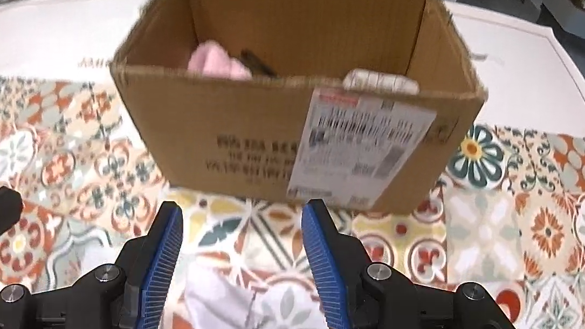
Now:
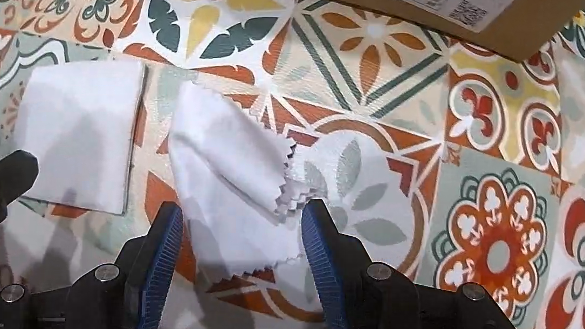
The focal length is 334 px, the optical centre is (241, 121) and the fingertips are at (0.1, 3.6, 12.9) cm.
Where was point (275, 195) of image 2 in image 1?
[244, 320]
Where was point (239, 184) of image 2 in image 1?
[223, 315]
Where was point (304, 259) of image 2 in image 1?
out of view
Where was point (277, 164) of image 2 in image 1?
[245, 303]
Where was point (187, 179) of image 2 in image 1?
[196, 315]
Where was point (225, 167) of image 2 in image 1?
[215, 307]
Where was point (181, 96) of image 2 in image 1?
[188, 271]
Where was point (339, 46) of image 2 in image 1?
[279, 232]
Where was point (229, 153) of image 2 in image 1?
[217, 299]
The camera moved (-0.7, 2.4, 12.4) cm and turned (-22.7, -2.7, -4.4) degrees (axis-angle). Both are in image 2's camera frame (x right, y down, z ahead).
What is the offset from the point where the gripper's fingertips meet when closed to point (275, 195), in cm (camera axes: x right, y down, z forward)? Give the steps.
In image 1: (244, 320)
Lens distortion: too large to triangulate
Depth by eye ~ 12.2 cm
Right of the camera = (x - centre x) * depth / focal length = (275 - 241) * 12.2 / 334 = 1.2 cm
Down from the camera = (y - centre y) * depth / focal length = (195 - 121) * 12.2 / 334 = 2.7 cm
Offset = (right, down, depth) - fingertips = (1.2, 2.7, 12.2) - (0.1, 3.6, 12.9) = (1.1, -0.9, -0.7) cm
Would closing now pinch that exact spot? maybe
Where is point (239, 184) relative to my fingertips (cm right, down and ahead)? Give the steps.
In image 1: (223, 315)
Lens distortion: too large to triangulate
Depth by eye ~ 13.0 cm
Right of the camera = (x - centre x) * depth / focal length = (239 - 241) * 13.0 / 334 = -0.1 cm
Down from the camera = (y - centre y) * depth / focal length = (184 - 121) * 13.0 / 334 = 2.5 cm
Offset = (right, down, depth) - fingertips = (-0.1, 2.5, 13.0) - (0.1, 3.6, 12.9) = (-0.2, -1.1, 0.1) cm
Would closing now pinch that exact spot? maybe
